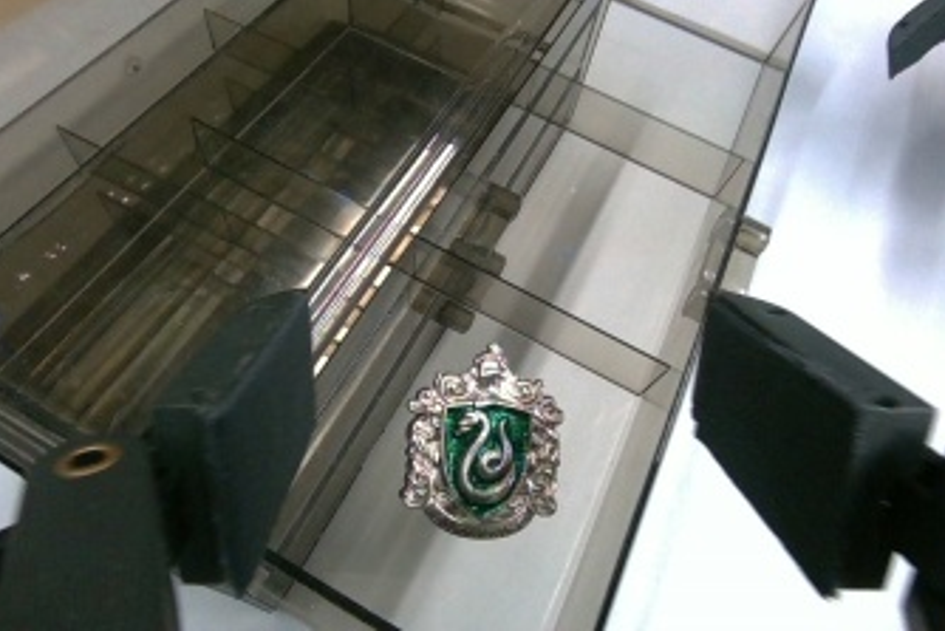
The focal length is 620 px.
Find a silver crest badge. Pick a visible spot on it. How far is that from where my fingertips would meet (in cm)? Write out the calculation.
Where the fingertips would meet: pixel (505, 332), depth ≈ 11.4 cm
Silver crest badge: pixel (485, 448), depth ≈ 12.7 cm
Forward = object depth − fingertip depth = 12.7 − 11.4 = 1.3 cm
Right of the fingertips ≈ -0.3 cm
Down from the fingertips ≈ 2.5 cm
Straight-line distance = √(forward² + right² + down²) = √(1.3² + (-0.3)² + 2.5²) = 2.8 cm
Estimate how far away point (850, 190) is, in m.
0.29
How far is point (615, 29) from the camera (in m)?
0.23
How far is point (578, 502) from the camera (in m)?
0.21
